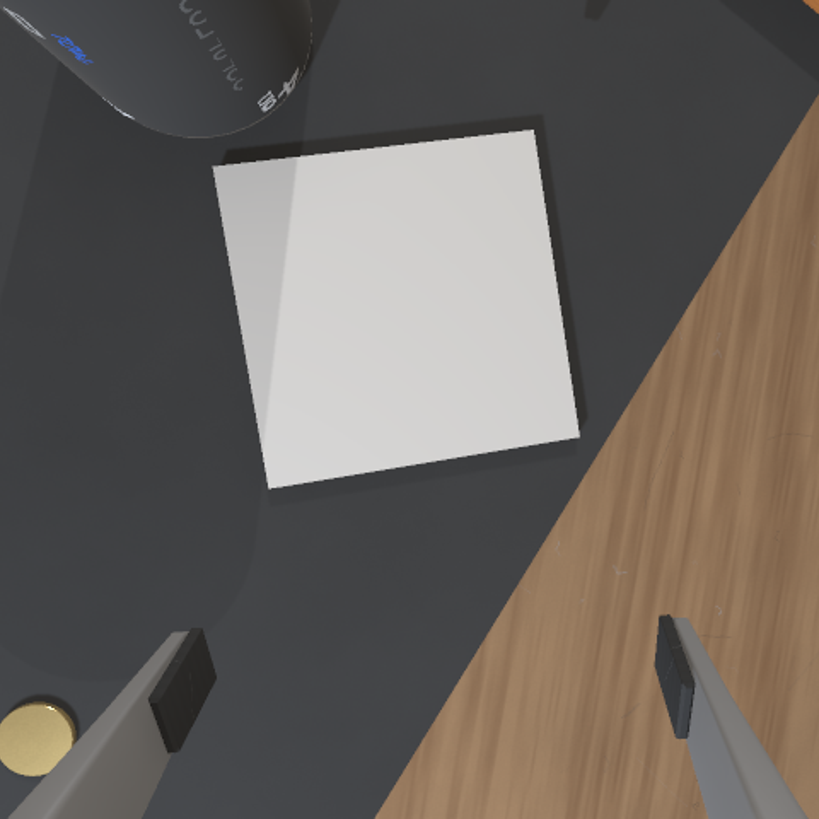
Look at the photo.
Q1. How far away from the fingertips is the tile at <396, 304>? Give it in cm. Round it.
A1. Something like 13 cm.

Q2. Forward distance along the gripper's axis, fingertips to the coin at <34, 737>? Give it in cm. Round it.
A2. Something like 6 cm.

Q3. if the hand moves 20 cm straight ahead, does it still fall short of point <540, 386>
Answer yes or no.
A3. no

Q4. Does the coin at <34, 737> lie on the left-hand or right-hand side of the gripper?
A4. Easy: left.

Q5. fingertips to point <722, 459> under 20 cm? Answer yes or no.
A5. yes

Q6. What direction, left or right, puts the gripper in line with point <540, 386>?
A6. Confirmed: right.

